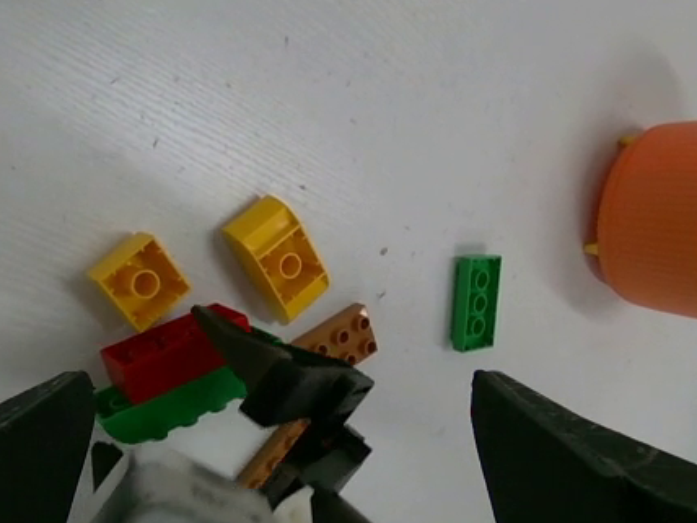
Picture the camera frozen in place: which way must the yellow brick at (137,274) move to reach the horizontal centre of the image? right
Someone wants to drag the brown lego at (342,338) to the green brick at (477,281). Do they drag it right or left in the picture? right
To end up at the yellow brick at (137,274), does the green brick at (477,281) have to move farther from the camera or closer to it? closer
would the gripper's fingertips end up short of the brown lego at (342,338) after going 11 inches forward? no
